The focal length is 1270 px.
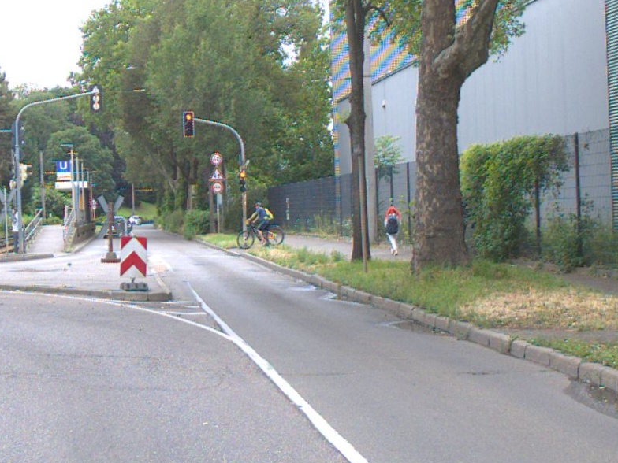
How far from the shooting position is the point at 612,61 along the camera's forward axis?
3214 cm

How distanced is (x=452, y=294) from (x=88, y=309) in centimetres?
585

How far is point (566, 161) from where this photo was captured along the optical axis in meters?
27.0

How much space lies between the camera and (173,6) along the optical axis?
78945 millimetres

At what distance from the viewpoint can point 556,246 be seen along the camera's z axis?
28.0 m

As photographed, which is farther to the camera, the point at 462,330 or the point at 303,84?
the point at 303,84

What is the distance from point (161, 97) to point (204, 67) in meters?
2.80

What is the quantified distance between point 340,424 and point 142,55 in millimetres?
69774

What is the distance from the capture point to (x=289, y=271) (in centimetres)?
3473

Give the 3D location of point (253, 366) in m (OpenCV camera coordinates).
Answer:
(-0.58, 1.33, 13.20)

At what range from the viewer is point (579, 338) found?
14682mm

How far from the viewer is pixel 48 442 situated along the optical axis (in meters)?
8.43

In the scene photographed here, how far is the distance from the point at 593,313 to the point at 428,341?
2.10 metres

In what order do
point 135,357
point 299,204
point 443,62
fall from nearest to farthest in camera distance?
1. point 135,357
2. point 443,62
3. point 299,204

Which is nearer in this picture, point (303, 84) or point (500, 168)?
point (500, 168)

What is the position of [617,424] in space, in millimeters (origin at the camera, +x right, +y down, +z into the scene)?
(2354, 1411, 10219)

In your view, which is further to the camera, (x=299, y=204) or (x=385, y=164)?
(x=299, y=204)

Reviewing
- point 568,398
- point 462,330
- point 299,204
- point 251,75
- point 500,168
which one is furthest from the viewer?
point 251,75

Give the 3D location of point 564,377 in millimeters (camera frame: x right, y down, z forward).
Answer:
(2476, 1368, 12940)

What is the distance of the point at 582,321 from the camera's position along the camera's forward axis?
16079 mm

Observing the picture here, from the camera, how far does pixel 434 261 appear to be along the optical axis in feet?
71.1

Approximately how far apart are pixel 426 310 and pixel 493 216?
40.9ft

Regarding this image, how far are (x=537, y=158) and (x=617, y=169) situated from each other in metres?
3.77
